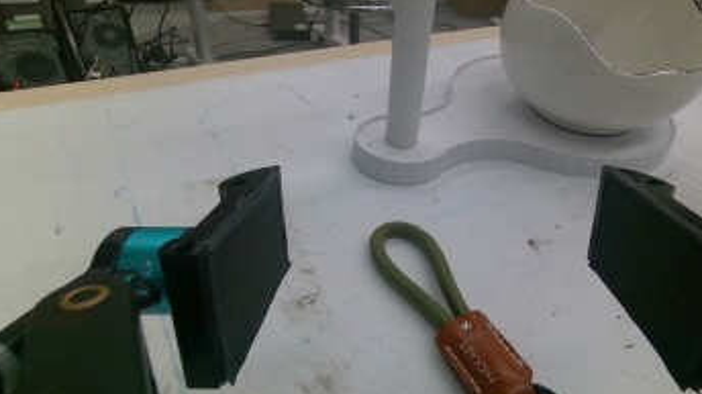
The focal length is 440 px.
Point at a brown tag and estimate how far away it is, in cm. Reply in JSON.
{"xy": [490, 368], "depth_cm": 16.1}
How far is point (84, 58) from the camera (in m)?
1.348
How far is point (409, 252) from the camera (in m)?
0.221
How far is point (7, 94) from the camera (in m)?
0.301
